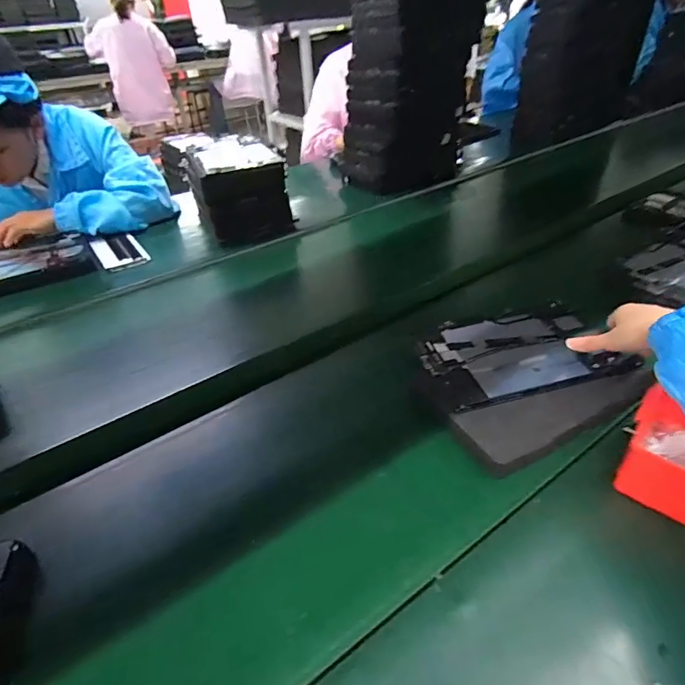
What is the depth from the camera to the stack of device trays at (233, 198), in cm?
94.0
